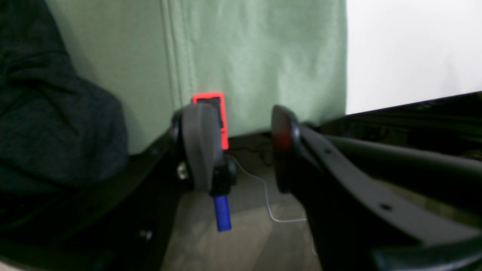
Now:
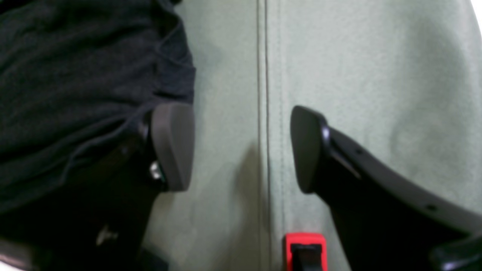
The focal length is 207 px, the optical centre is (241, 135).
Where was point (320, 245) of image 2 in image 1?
[219, 97]
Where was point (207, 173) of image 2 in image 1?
[115, 46]
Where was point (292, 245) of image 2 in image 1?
[197, 99]
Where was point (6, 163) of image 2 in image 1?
out of view
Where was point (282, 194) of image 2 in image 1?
[187, 62]
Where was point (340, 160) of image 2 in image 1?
on the gripper
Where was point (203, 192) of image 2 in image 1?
[115, 64]
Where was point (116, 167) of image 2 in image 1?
on the gripper
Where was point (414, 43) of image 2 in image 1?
out of view
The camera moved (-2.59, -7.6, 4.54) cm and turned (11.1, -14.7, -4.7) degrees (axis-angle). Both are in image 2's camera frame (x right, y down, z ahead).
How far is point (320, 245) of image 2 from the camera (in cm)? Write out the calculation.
In image 1: (219, 97)
Lens distortion: small
Corrected for the turn = (219, 97) rotated by (-11.1, 14.7, 4.7) degrees = (274, 138)
Disparity in y = 138 - 245 = -107 px
Pixels from centre = 138 - 135 = 3 px
Depth = (focal length * move down - pixels from centre * move ahead) / disparity = (207 * (-7.6) - 3 * 4.54) / (-107) = (-1573.2 - 13.62) / (-107) = -1586.82 / (-107) = 14.8 cm
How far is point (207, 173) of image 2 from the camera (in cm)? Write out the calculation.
In image 1: (115, 46)
Lens distortion: small
Corrected for the turn = (115, 46) rotated by (-11.1, 14.7, 4.7) degrees = (189, 91)
Disparity in y = 91 - 173 = -82 px
Pixels from centre = 91 - 135 = -44 px
Depth = (focal length * move down - pixels from centre * move ahead) / disparity = (207 * (-7.6) - (-44) * 4.54) / (-82) = (-1573.2 - (-199.76)) / (-82) = -1373.44 / (-82) = 16.7 cm
